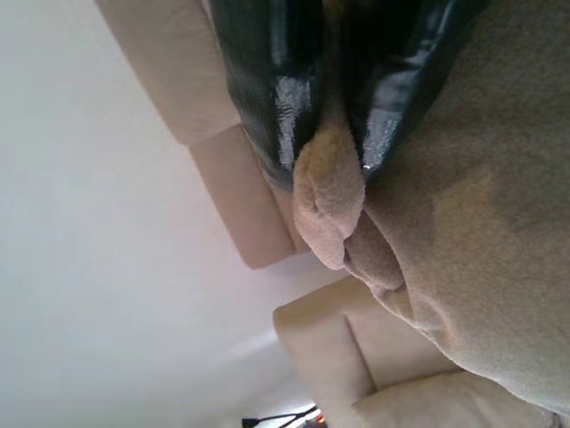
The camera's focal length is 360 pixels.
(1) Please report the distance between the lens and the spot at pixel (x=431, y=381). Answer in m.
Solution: ~0.900 metres
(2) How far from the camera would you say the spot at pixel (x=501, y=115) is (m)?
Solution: ~0.080 metres
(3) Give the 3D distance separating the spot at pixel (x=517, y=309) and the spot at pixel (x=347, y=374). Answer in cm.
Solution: ~92.1 centimetres
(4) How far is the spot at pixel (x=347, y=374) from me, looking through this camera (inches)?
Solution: ~36.0 inches
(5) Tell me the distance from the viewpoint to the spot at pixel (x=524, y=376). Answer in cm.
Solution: ~9.6 centimetres
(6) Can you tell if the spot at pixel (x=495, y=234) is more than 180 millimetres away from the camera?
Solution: No
